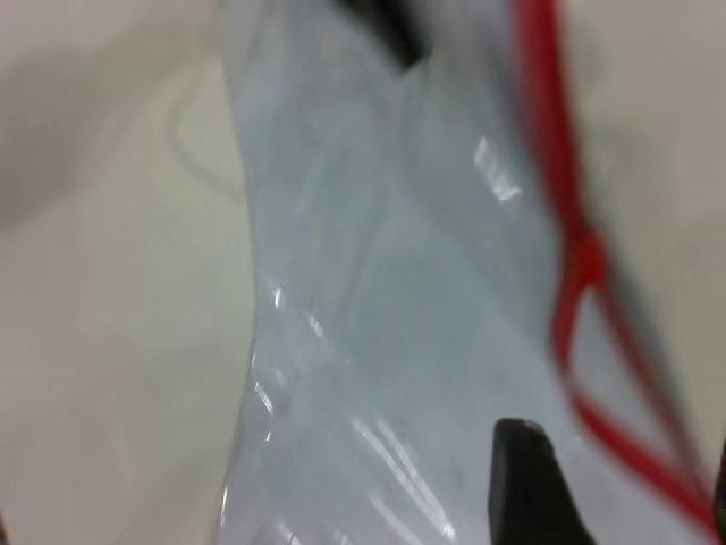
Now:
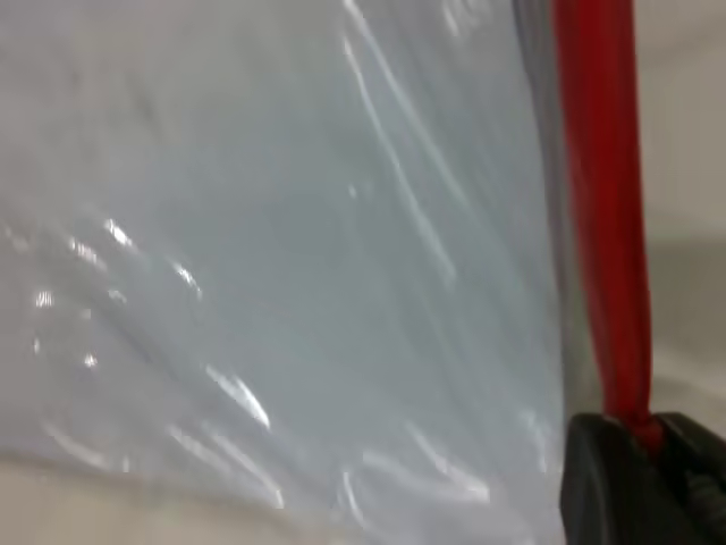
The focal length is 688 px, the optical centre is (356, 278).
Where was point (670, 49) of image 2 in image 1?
out of view
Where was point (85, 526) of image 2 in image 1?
out of view
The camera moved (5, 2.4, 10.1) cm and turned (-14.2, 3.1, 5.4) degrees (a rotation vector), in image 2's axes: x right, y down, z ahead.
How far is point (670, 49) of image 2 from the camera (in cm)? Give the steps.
Match in image 1: out of view, so can't triangulate
Depth: about 17.9 cm
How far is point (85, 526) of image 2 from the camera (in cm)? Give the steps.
Match in image 1: out of view, so can't triangulate
Depth: about 22.3 cm
